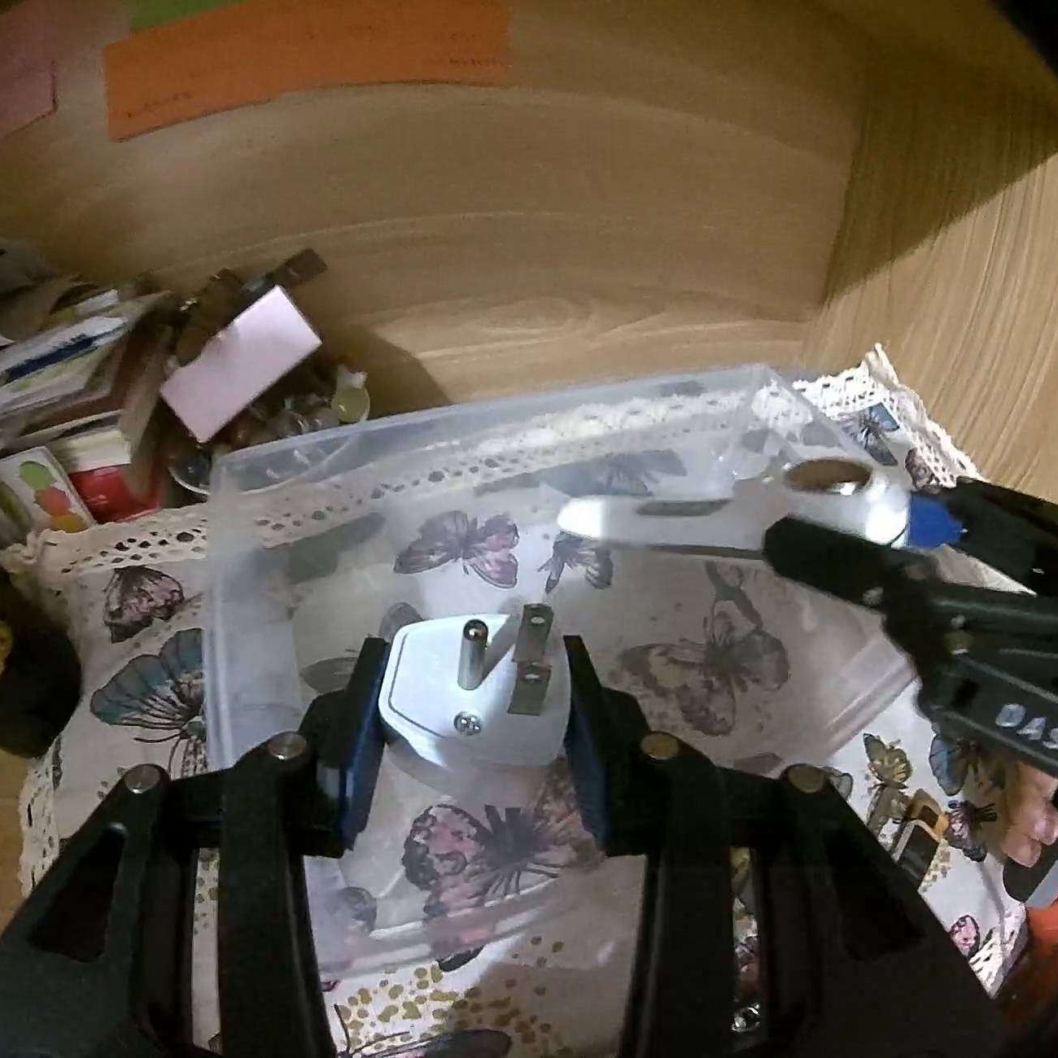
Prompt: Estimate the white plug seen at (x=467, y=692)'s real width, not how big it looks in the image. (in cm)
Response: 4.0 centimeters

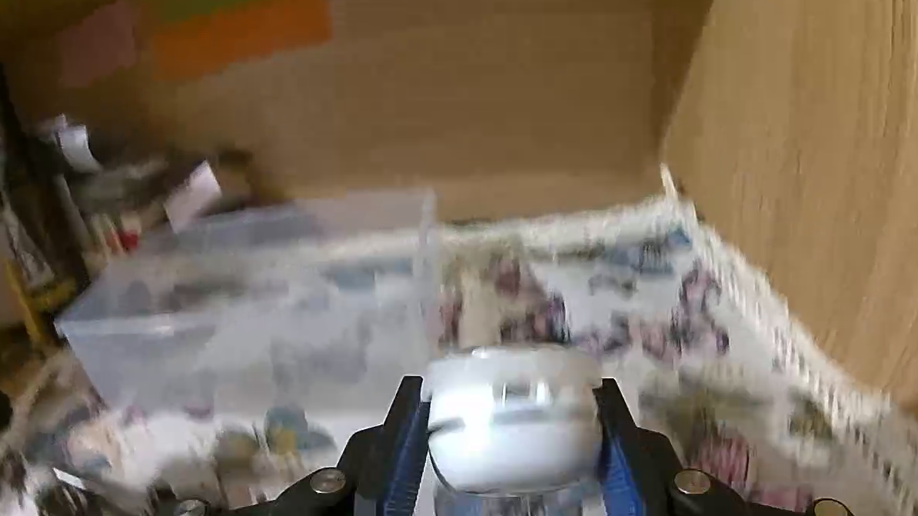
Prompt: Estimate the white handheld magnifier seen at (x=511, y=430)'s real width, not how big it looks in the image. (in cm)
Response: 3.8 centimeters

